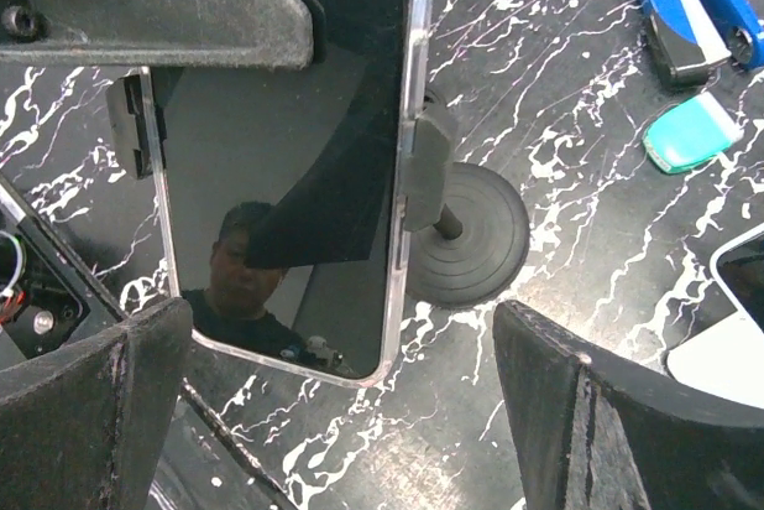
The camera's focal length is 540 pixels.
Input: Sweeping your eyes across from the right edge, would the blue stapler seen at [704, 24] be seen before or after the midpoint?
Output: before
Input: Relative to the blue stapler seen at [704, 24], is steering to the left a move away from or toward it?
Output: away from
